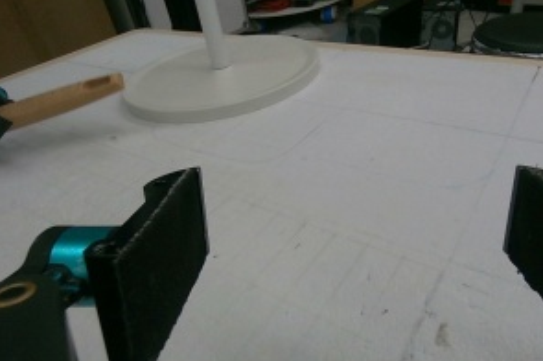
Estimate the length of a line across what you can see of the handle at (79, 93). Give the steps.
Physical size ≈ 9.9 cm
Edges: (5, 118), (122, 79)
Size in the image = √((122 − 5)² + (118 − 79)²) = 123 px
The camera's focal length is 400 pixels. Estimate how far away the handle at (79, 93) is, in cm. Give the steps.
Depth = focal length × physical size / size in the image = 400 × 9.9 / 123 = 32.2 cm
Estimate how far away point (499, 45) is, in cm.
100.5
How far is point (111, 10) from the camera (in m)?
1.95
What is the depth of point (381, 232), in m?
0.21
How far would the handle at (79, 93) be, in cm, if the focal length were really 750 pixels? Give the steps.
Depth = focal length × physical size / size in the image = 750 × 9.9 / 123 = 60.4 cm
